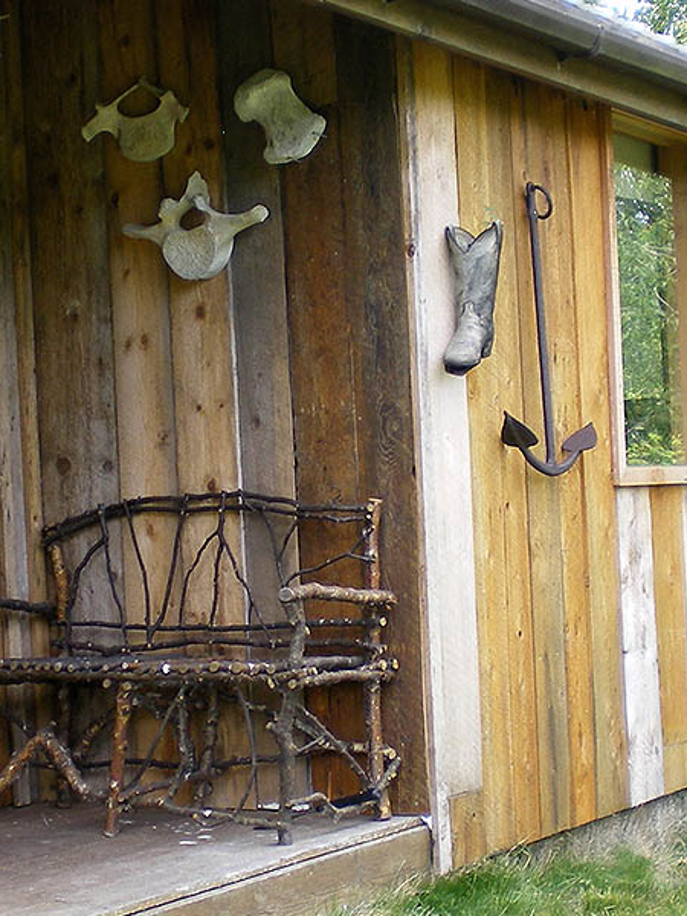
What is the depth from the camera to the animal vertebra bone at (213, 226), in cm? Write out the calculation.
Edge pixels: (260, 204), (194, 281)
Physical span across the view: about 26.6 cm
Apparent span = sqrt((260 - 194)^2 + (281 - 204)^2) = 101 px
Focal length: about 1640 px
Distance = focal length * physical span / apparent span = 1640 * 26.6 / 101 = 431.9 cm
